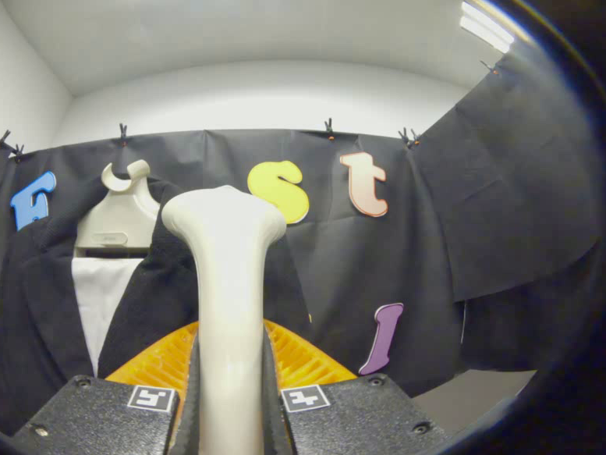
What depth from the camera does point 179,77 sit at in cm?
115.8

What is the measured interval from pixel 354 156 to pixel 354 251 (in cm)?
28.6

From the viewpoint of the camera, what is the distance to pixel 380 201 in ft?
2.04

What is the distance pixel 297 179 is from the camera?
55.9 centimetres

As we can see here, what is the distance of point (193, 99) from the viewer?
3.584 feet

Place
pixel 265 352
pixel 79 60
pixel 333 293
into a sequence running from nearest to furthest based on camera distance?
pixel 265 352 < pixel 333 293 < pixel 79 60

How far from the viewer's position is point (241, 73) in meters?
1.20

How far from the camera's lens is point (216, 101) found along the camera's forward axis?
1099 millimetres

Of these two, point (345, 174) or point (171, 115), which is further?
point (171, 115)

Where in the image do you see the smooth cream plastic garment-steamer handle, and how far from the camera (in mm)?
[228,311], 108 mm

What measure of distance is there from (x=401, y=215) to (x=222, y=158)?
0.48 metres

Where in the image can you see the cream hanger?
[118, 218]

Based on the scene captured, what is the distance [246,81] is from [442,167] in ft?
3.77

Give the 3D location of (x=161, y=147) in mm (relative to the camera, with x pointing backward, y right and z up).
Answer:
(-504, -327, 223)

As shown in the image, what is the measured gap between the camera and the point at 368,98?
1.22m

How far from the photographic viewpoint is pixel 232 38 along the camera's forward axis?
1059mm

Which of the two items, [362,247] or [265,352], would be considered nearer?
[265,352]

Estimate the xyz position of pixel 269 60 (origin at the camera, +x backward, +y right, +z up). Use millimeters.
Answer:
(-1276, -124, 1235)

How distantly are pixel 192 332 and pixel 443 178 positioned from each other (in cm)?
76.1

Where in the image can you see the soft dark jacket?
(41, 303)
